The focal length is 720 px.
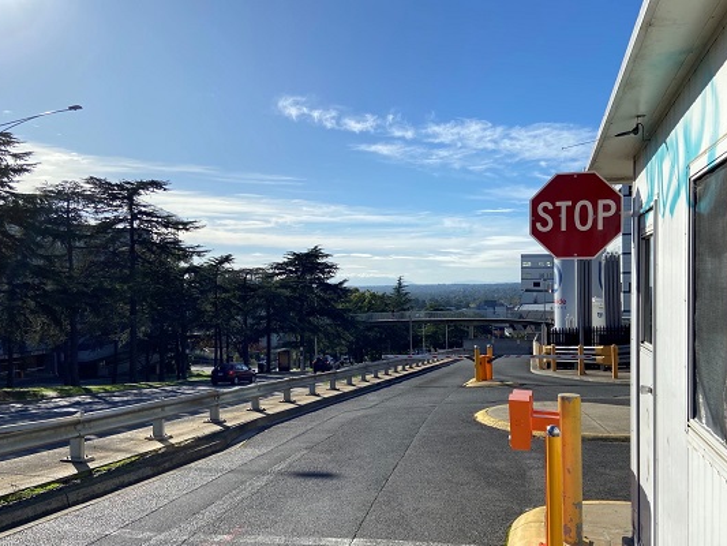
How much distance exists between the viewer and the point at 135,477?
9170 mm

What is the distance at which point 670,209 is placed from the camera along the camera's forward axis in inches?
184

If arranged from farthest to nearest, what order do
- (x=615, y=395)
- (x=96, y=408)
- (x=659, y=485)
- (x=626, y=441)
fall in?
1. (x=96, y=408)
2. (x=615, y=395)
3. (x=626, y=441)
4. (x=659, y=485)

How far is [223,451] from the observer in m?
11.2

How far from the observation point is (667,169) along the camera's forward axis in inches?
188

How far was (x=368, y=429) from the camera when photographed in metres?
12.7

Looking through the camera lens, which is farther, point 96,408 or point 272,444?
point 96,408

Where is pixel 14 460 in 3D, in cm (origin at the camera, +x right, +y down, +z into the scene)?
(-480, 258, 990)

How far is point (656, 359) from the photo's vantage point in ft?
17.0

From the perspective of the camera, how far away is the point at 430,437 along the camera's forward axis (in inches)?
458

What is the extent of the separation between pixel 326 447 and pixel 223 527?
13.7ft

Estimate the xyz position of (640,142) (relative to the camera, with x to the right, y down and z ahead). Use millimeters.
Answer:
(2225, -1047, 5759)

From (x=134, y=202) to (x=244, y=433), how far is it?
128 ft

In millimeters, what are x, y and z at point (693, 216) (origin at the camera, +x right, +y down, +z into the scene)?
(1879, -322, 4077)

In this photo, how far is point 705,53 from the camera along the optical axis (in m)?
3.80

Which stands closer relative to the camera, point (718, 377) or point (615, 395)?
point (718, 377)

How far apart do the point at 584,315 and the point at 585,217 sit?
99.0 feet

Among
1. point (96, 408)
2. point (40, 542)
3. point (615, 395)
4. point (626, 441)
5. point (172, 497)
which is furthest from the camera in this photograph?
point (96, 408)

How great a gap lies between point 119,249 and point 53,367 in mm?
26708

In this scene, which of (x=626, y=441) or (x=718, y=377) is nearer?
(x=718, y=377)

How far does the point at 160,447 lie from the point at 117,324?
42.1 m

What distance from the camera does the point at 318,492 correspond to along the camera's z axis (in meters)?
8.15

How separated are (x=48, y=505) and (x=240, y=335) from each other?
60414 millimetres
